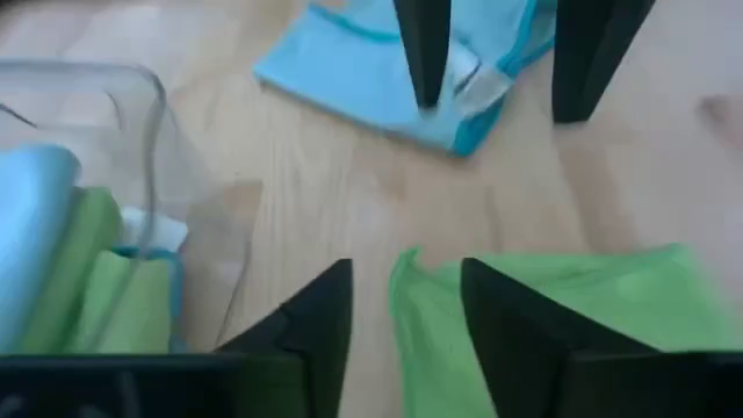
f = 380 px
1. Would it be wrong to say the green towel at (x=137, y=326) is in the left half of the picture?
No
2. Would turning the camera right reduce the error in centring the green cloth at (x=643, y=292)?
Yes
3. If this image were split down the middle into two tiles, which tile would hold the green towel at (x=137, y=326), left or right?
Left
